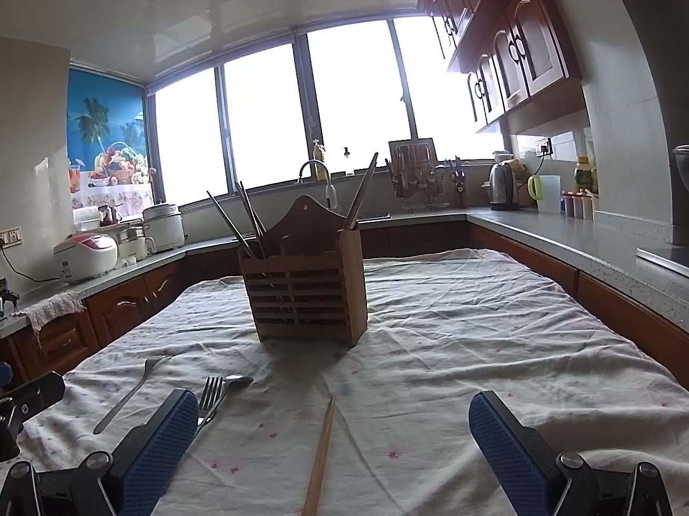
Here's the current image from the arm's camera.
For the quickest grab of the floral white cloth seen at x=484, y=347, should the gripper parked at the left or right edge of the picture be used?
right
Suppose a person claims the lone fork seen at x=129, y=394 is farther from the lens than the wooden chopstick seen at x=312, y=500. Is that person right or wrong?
right
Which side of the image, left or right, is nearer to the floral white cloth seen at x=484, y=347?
right
